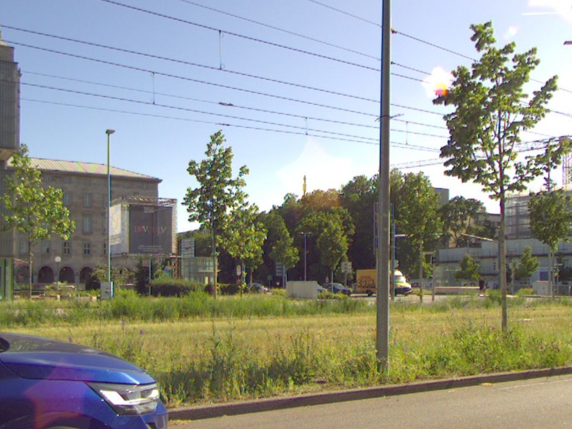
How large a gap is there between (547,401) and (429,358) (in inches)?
89.3

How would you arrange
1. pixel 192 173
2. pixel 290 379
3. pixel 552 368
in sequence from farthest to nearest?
pixel 192 173 → pixel 552 368 → pixel 290 379

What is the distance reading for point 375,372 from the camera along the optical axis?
8.40 meters

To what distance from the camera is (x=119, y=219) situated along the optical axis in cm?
6047

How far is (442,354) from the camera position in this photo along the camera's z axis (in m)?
9.60

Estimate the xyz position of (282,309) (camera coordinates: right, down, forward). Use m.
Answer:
(-0.13, 2.85, 19.63)

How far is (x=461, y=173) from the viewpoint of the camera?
12.0m

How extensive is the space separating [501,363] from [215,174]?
1315 centimetres

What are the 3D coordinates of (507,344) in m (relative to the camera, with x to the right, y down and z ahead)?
(3.67, 2.11, 10.89)

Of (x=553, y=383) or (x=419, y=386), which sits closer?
(x=419, y=386)

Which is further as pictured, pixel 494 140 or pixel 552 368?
pixel 494 140

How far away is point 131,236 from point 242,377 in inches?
1957

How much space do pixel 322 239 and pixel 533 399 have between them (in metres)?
47.4

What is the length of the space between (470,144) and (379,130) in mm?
4663

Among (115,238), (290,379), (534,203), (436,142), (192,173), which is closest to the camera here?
(290,379)

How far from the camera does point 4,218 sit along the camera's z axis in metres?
34.6

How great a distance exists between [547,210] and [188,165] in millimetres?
20992

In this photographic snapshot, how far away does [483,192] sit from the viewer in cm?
1236

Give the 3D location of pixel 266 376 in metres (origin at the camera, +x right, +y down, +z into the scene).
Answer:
(-0.24, 1.87, 7.49)

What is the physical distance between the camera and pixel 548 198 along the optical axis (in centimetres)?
3310

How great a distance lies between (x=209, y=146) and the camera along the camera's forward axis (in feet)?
68.4

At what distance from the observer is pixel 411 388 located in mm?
7866

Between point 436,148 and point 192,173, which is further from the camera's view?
point 192,173
